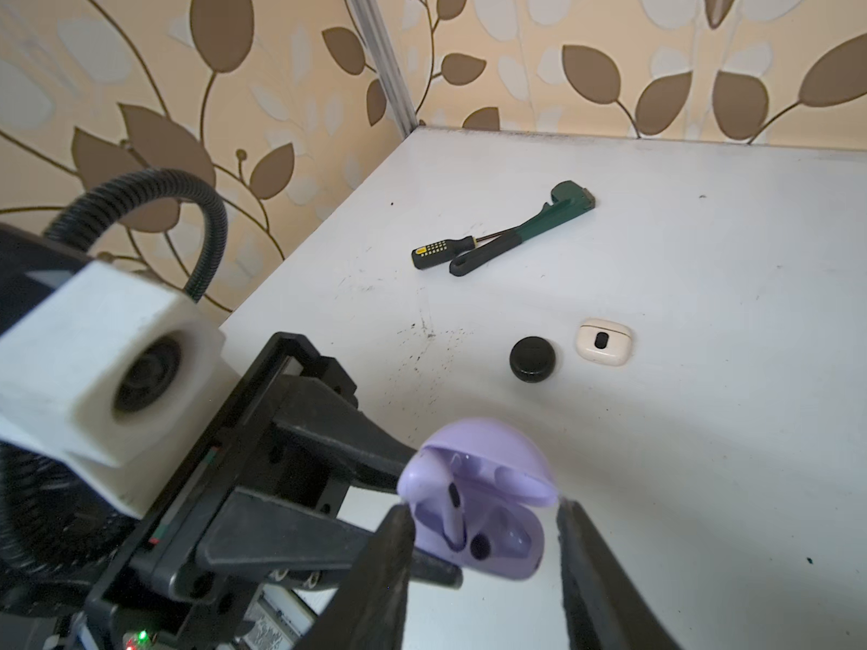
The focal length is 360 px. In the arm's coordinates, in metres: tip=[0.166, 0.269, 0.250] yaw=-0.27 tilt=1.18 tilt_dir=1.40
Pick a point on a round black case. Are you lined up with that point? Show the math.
Round black case: at (533, 359)
Spot straight below the gripper: (500, 545)
Gap right in the image ≈ 0.005 m
Gap up in the image ≈ 0.192 m
Image right, in the arm's axes = (cos(yaw), sin(yaw)) = (cos(-0.27), sin(-0.27)) = (0.964, -0.267)
Image up, in the arm's axes = (-sin(yaw), cos(yaw)) = (0.267, 0.964)
Move = gap right · image right + gap up · image up = 0.005 · (0.964, -0.267) + 0.192 · (0.267, 0.964) = (0.056, 0.184) m
Target = tip + move = (0.166, 0.269) + (0.056, 0.184) = (0.222, 0.453) m
Length of the move = √(0.056² + 0.184²) = 0.192 m
Lined up (within 0.02 m)? 0.192 ≥ 0.02, so no
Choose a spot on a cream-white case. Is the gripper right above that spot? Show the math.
Cream-white case: at (602, 342)
Spot straight below the gripper: (500, 545)
Gap right in the image ≈ 0.076 m
Gap up in the image ≈ 0.196 m
Image right, in the arm's axes = (cos(yaw), sin(yaw)) = (cos(-0.27), sin(-0.27)) = (0.964, -0.267)
Image up, in the arm's axes = (-sin(yaw), cos(yaw)) = (0.267, 0.964)
Move = gap right · image right + gap up · image up = 0.076 · (0.964, -0.267) + 0.196 · (0.267, 0.964) = (0.126, 0.169) m
Target = tip + move = (0.166, 0.269) + (0.126, 0.169) = (0.292, 0.438) m
Length of the move = √(0.126² + 0.169²) = 0.211 m
Lined up (within 0.02 m)? 0.211 ≥ 0.02, so no
